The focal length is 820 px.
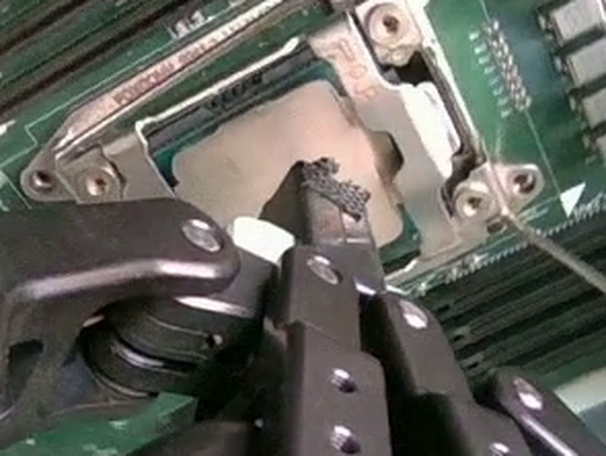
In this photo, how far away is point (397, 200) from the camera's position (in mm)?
182

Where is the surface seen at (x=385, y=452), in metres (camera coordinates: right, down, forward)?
(0.008, 0.023, 0.084)

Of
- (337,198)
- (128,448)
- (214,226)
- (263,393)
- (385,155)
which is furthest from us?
(128,448)

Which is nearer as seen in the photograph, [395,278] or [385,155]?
[385,155]

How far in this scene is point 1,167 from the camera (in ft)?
0.580

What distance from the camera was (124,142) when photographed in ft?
0.558

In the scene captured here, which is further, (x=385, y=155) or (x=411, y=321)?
(x=385, y=155)

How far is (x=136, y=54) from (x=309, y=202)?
1.96 inches

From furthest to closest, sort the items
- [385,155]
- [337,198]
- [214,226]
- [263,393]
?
1. [385,155]
2. [337,198]
3. [214,226]
4. [263,393]

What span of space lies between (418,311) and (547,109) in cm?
7.5

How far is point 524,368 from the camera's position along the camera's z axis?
0.217 m

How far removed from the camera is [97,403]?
0.344 ft

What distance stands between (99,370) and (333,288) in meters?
0.035

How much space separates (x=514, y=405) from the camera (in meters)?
0.115

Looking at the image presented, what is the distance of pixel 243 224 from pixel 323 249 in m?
0.015

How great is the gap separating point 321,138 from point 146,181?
3.8 centimetres

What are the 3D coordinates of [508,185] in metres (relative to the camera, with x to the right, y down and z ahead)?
(0.047, -0.010, 0.190)

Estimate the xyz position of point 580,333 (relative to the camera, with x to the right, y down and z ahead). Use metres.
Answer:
(0.072, 0.028, 0.214)

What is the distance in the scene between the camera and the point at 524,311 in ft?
0.677

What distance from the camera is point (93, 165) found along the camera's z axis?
0.173 meters

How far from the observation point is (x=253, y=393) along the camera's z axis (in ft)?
0.318

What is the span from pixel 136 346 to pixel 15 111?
8.1cm

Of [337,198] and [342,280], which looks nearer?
[342,280]
